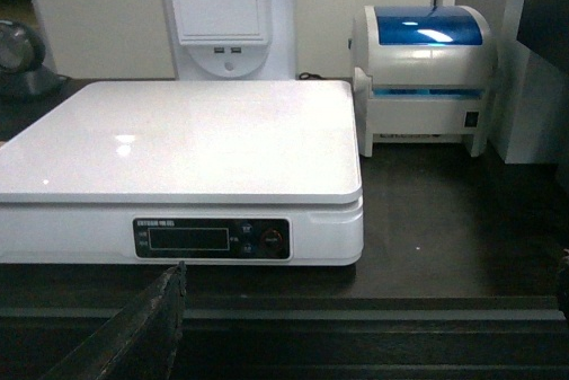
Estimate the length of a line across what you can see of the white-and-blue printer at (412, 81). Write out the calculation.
Actual span ≈ 16.8 cm
Endpoints: (354, 81), (490, 81)
Apparent span = 490 − 354 = 136 px
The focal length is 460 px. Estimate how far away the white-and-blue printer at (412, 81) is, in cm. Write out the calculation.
Distance = focal length × actual span ÷ apparent span = 460 × 16.8 ÷ 136 = 56.8 cm
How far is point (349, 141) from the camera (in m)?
0.46
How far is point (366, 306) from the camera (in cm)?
39.2
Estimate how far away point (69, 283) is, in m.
0.41
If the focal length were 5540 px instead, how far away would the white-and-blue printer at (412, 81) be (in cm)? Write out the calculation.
Distance = focal length × actual span ÷ apparent span = 5540 × 16.8 ÷ 136 = 684.4 cm
